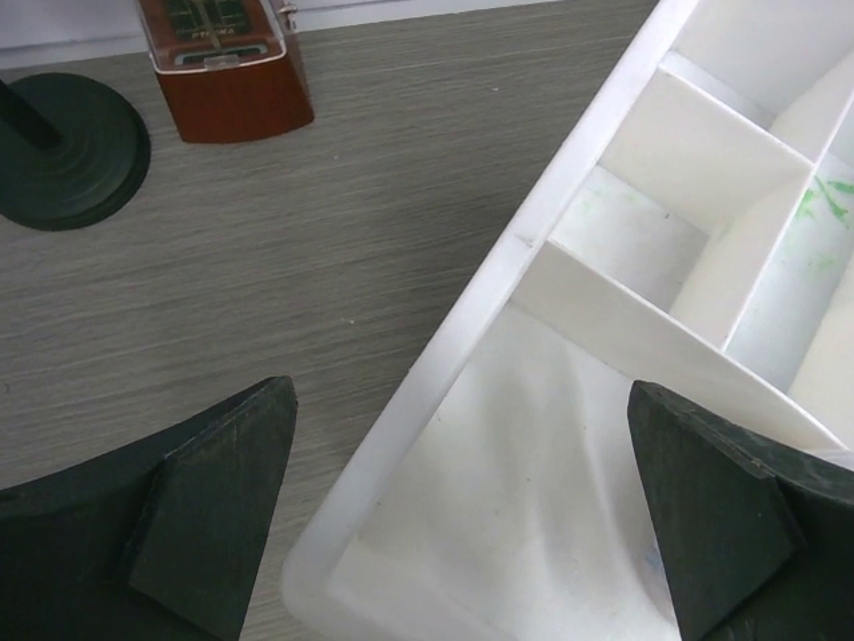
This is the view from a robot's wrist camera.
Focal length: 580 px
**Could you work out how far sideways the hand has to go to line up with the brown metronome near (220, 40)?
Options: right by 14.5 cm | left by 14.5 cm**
left by 14.5 cm

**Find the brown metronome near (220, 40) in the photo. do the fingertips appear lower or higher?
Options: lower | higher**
lower

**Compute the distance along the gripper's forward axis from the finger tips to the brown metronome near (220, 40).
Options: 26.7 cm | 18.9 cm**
26.7 cm

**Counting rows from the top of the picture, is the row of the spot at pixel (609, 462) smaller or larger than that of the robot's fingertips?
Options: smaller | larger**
larger

